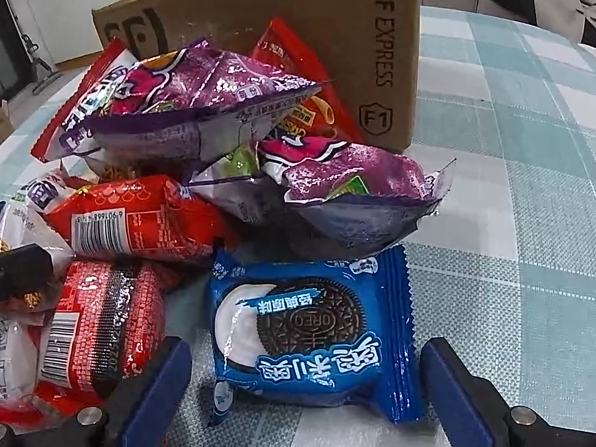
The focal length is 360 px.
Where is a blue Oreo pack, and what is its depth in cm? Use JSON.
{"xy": [298, 333], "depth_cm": 11.0}
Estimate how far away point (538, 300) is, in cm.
13.3
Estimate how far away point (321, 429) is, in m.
0.114
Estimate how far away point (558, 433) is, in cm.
6.1
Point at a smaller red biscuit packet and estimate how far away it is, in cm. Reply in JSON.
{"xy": [147, 217], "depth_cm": 12.0}
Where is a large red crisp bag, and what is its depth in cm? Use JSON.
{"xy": [321, 113], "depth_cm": 16.3}
